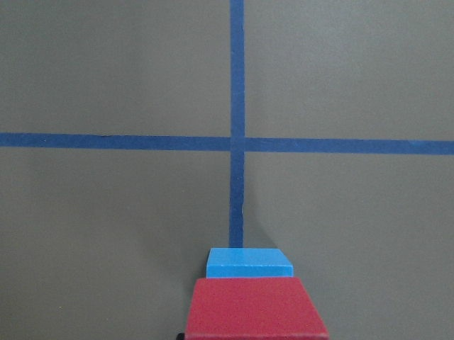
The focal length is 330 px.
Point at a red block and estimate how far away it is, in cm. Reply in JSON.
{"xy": [270, 308], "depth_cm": 13.8}
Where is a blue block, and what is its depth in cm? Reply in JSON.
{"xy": [221, 265], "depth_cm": 18.5}
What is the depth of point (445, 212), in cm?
23.0
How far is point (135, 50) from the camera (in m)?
0.236
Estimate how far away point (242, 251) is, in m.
0.220
